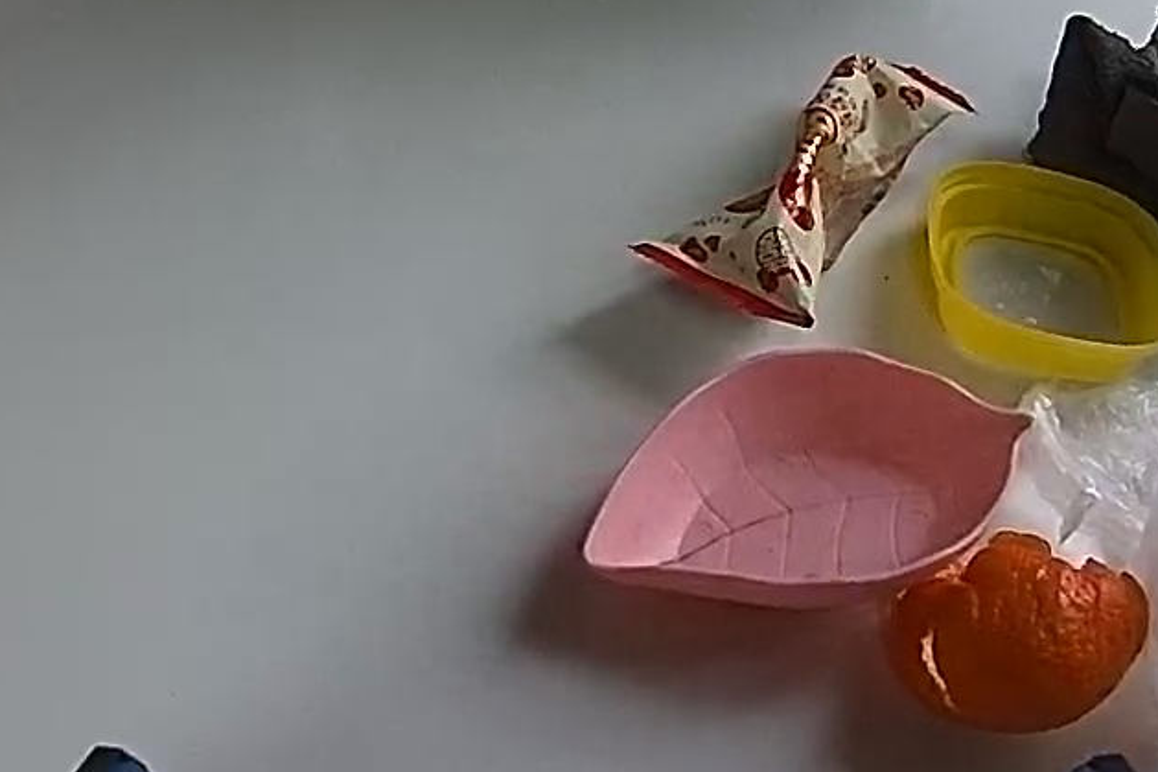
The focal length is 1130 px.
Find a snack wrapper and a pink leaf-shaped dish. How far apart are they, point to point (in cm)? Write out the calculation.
Snack wrapper: at (805, 190), depth ≈ 26.9 cm
Pink leaf-shaped dish: at (796, 494), depth ≈ 24.1 cm
Difference in the image plane ≈ 7.4 cm
Depth difference = 26.9 − 24.1 = 2.8 cm
Straight-line distance = √(difference in the image plane² + depth difference²) = √(7.4² + 2.8²) = 7.9 cm
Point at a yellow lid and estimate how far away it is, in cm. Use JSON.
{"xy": [1053, 273], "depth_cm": 30.3}
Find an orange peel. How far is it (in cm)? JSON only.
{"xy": [1017, 636], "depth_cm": 20.1}
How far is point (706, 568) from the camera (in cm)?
21.5
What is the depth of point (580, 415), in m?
0.266
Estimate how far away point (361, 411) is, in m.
0.264
